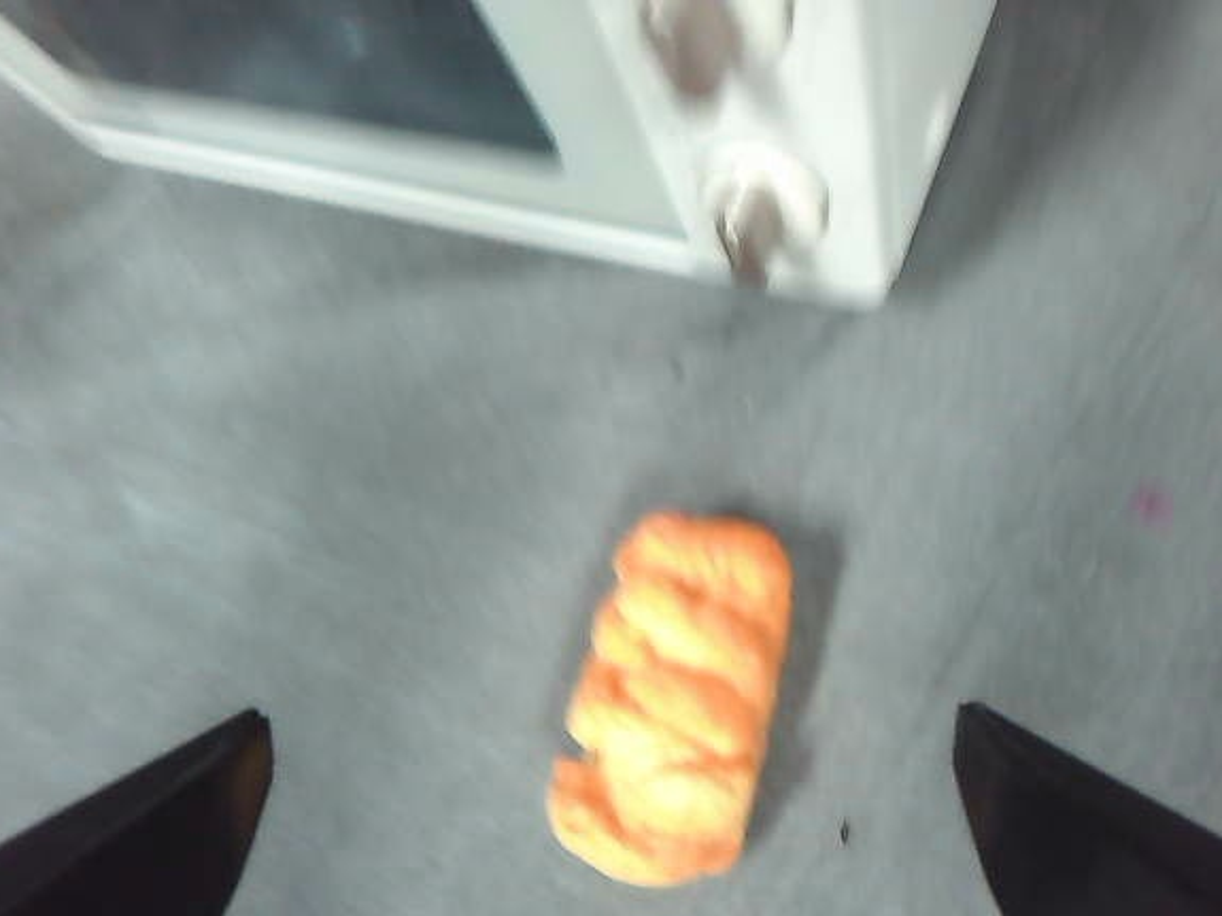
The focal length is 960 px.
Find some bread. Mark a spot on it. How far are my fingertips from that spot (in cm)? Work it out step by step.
Where the fingertips would meet: pixel (619, 737), depth: about 12.3 cm
Bread: pixel (674, 689), depth: about 27.4 cm
Ahead = object depth - fingertip depth = 27.4 - 12.3 = 15.1 cm
Right of the fingertips: about 1.7 cm
Down from the fingertips: about 2.3 cm
Total distance = sqrt(ahead^2 + right^2 + down^2) = sqrt(15.1^2 + 1.7^2 + 2.3^2) = 15.4 cm
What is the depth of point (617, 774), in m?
0.274
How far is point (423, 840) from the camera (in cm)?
31.9
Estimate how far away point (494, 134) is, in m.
0.304
